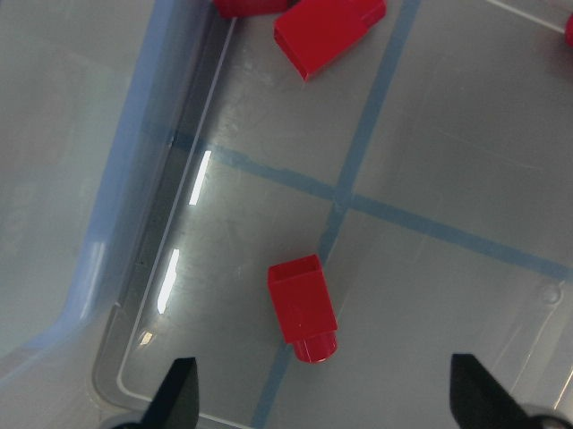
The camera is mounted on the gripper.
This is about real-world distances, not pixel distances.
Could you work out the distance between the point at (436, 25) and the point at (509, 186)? Roughly 10cm
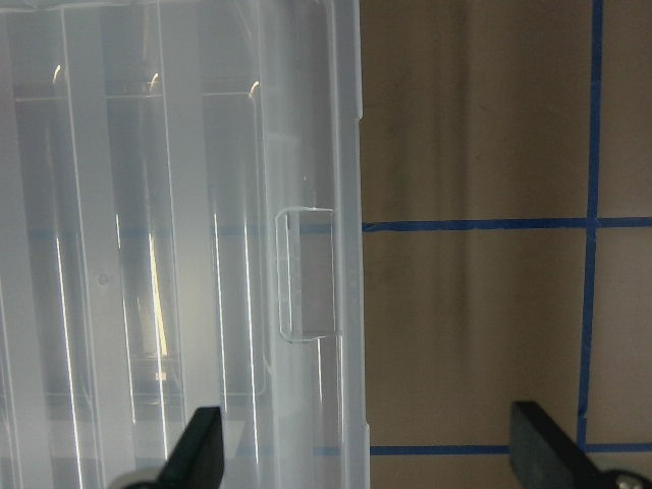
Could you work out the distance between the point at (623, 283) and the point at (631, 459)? Roughly 20cm
